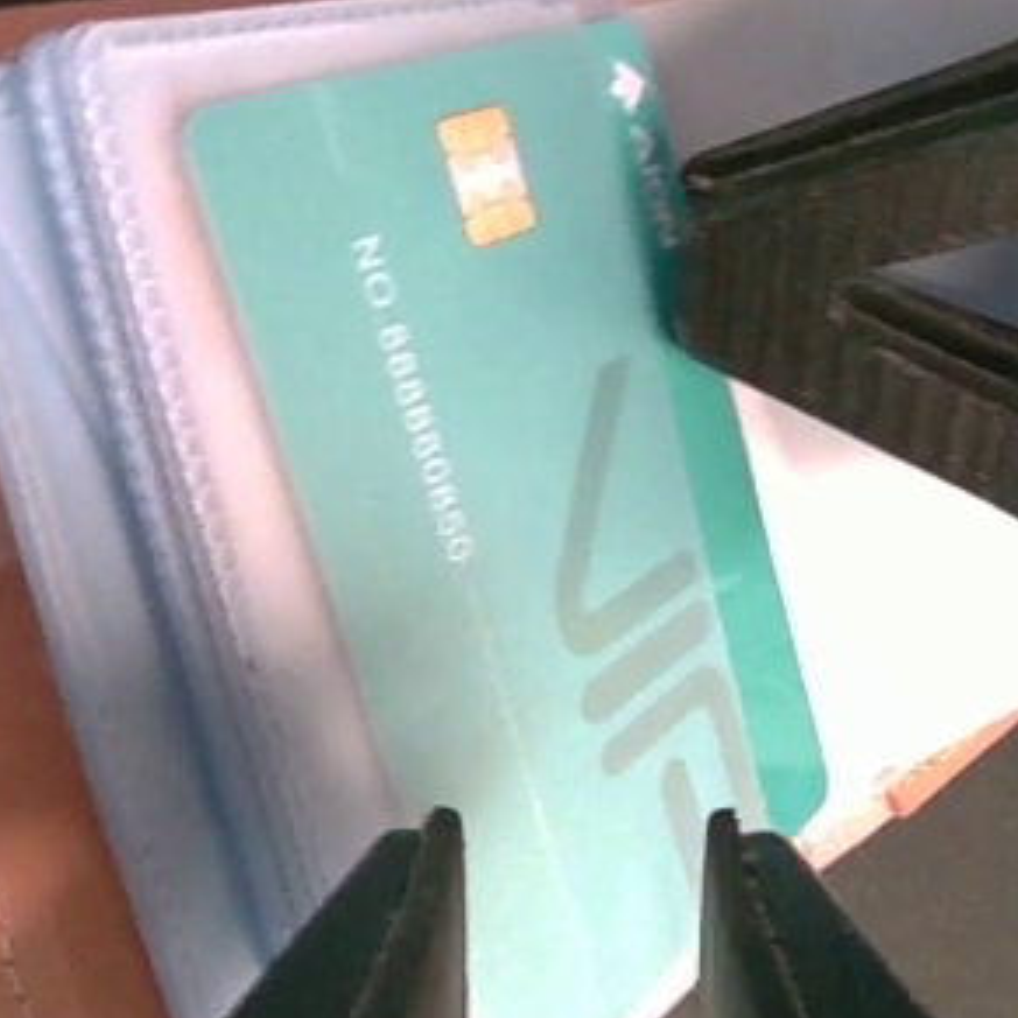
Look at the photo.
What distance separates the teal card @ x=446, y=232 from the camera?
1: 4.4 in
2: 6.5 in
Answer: 1
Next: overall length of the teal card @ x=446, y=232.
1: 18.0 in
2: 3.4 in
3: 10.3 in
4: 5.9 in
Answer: 2
